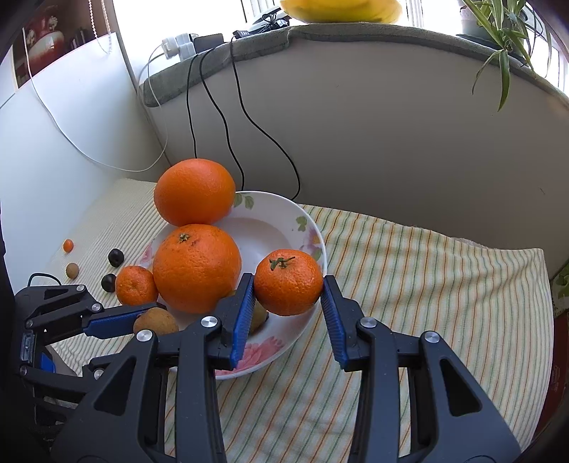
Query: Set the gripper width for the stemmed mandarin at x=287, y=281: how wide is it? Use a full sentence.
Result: Side to side, the width of the stemmed mandarin at x=287, y=281 is about 1.4 inches.
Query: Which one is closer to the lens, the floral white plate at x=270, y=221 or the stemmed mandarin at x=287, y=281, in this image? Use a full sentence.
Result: Between the floral white plate at x=270, y=221 and the stemmed mandarin at x=287, y=281, the one more in the foreground is the stemmed mandarin.
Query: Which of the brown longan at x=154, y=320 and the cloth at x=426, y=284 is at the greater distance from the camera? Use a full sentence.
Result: Of the brown longan at x=154, y=320 and the cloth at x=426, y=284, the camera is farther from the cloth.
